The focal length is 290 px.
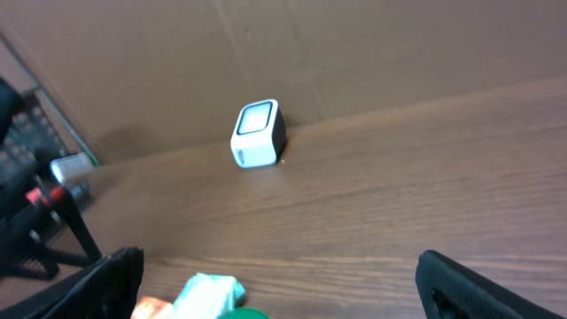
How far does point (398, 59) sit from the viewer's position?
0.527 meters

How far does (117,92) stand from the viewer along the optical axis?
0.785 m

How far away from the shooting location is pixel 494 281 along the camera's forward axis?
0.238 m

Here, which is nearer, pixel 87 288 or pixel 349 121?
pixel 87 288

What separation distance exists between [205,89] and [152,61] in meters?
0.147

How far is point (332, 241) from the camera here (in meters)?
0.336

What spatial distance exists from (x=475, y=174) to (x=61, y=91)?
104.8 cm

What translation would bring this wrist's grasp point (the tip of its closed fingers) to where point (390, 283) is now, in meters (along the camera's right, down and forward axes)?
(0.103, 0.083, 0.173)

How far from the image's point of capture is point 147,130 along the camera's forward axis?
0.830 metres

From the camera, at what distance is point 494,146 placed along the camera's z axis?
37.8cm

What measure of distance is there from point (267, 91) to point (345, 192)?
13.17 inches

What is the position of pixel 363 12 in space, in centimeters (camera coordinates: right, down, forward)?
(14.6, -25.6, 50.3)

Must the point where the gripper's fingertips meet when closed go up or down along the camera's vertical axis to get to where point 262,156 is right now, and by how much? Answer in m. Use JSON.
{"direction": "up", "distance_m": 0.038}

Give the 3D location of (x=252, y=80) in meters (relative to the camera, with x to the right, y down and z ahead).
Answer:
(-0.064, -0.174, 0.641)

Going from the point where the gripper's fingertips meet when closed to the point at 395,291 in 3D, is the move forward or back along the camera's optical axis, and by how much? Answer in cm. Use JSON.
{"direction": "forward", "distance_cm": 16.5}

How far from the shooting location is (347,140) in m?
0.531

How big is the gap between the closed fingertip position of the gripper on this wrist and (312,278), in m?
0.229

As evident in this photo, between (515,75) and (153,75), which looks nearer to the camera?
(515,75)

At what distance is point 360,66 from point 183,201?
0.424 metres

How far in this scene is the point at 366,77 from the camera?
0.562 metres

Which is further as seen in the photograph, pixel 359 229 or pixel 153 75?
pixel 153 75

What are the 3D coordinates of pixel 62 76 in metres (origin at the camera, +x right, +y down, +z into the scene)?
(-0.626, -0.234, 0.815)

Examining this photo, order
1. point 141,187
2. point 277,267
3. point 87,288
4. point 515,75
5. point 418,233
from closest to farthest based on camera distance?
point 87,288
point 418,233
point 277,267
point 515,75
point 141,187

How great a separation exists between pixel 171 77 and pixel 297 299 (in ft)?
1.994

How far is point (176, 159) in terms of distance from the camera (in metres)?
0.754

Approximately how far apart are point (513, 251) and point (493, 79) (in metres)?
0.369

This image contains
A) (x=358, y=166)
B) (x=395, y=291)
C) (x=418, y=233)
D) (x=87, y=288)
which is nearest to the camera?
(x=87, y=288)
